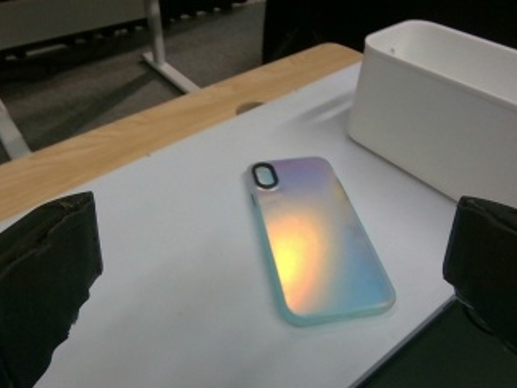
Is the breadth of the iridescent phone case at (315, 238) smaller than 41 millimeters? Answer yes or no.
no
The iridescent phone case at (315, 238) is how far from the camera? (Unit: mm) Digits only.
254
